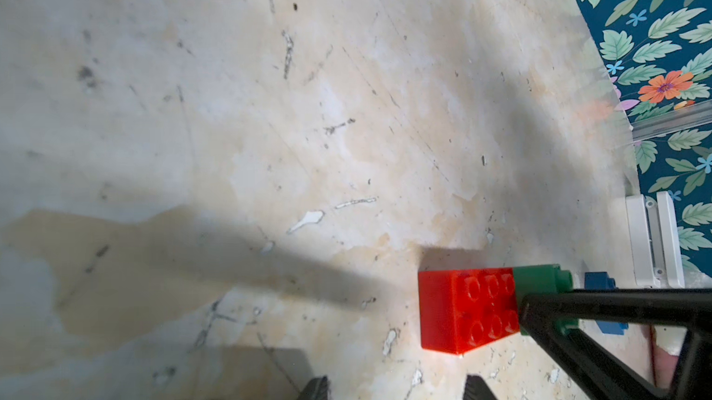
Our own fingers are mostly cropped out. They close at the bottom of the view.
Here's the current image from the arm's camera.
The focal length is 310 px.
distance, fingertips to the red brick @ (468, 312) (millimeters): 45
